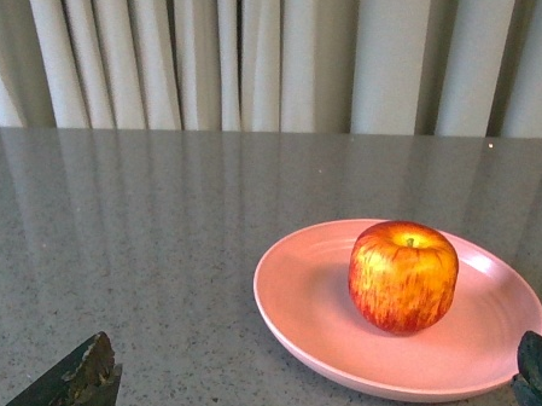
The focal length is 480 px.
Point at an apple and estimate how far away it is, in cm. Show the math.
Pixel: (402, 273)
Edges: (392, 331), (411, 223)
Apparent size = √((411 - 392)² + (331 - 223)²) = 110 px
Real size ≈ 7.3 cm
Depth = focal length · real size / apparent size = 480 · 7.3 / 110 = 31.9 cm
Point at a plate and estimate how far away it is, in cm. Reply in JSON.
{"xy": [461, 358], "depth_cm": 30.6}
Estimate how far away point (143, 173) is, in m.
0.584
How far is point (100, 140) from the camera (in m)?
0.685
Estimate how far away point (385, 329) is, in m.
0.314
